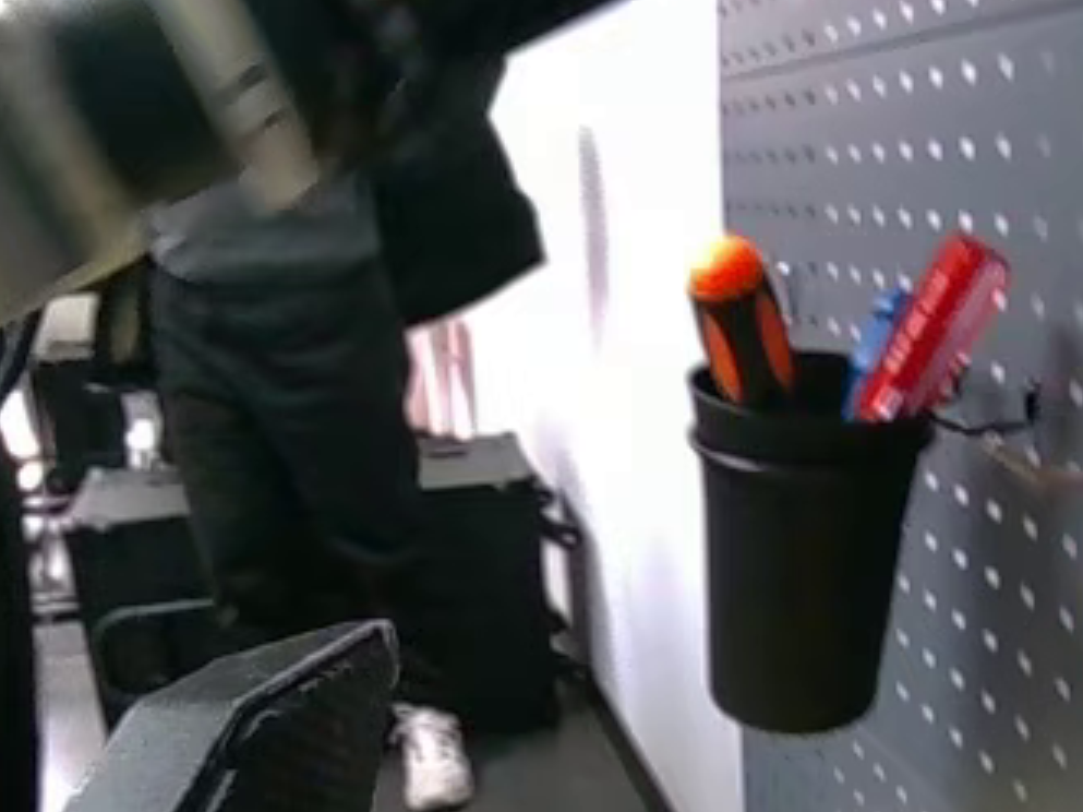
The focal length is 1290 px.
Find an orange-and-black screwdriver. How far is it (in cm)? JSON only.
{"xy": [731, 319], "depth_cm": 38.2}
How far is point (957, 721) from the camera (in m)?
0.516
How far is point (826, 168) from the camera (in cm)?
55.8
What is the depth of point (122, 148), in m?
0.254
